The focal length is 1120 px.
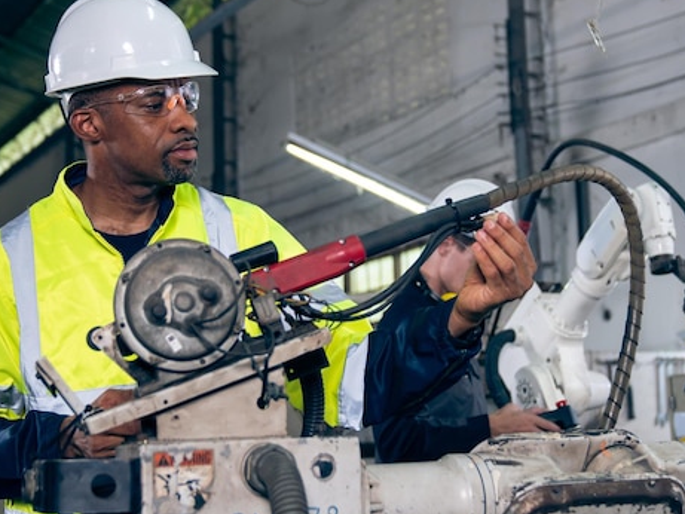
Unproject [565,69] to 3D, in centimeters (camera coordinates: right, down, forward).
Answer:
(111, -93, 552)

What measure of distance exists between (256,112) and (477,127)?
9.18 ft

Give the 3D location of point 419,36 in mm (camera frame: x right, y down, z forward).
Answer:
(452, -1290, 6506)

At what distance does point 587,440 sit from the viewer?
52.5 inches

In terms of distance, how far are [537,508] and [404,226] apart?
42cm

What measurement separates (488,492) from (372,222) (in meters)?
5.65

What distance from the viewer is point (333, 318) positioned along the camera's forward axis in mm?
1378

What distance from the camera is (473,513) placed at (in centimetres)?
123

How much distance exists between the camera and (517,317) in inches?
130

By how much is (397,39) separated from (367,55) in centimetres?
34

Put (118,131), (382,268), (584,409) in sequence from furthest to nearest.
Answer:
(382,268)
(584,409)
(118,131)

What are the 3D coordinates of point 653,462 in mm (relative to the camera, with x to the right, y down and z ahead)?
(363, 240, 1301)

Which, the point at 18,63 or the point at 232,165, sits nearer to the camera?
the point at 232,165

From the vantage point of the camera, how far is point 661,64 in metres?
4.89

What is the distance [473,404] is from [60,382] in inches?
59.5

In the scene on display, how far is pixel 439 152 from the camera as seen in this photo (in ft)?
20.7

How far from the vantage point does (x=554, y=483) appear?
123 centimetres

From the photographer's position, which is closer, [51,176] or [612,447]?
[612,447]

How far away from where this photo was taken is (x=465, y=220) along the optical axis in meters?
1.47

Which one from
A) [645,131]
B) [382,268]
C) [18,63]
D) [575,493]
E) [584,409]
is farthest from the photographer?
[18,63]

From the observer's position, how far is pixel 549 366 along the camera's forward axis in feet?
10.3

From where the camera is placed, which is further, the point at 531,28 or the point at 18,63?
the point at 18,63

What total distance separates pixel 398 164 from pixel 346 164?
1628mm
